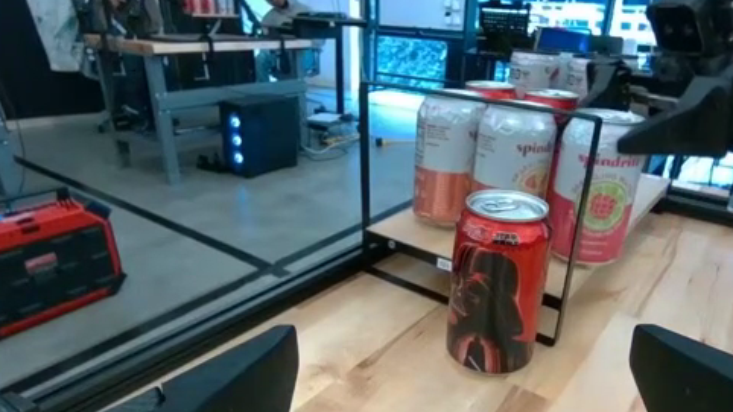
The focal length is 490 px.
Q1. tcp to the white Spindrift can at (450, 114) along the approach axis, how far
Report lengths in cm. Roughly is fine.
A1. roughly 33 cm

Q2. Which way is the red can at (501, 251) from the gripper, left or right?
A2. right

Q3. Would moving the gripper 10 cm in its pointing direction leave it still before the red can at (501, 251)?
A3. yes

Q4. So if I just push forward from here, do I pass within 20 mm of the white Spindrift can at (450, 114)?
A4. no

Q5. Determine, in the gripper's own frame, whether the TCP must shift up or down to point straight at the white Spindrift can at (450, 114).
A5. up

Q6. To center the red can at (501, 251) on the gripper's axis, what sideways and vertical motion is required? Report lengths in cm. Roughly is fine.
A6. right 4 cm, down 4 cm

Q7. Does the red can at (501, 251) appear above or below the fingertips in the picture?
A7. above

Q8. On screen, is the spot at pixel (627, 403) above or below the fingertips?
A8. below

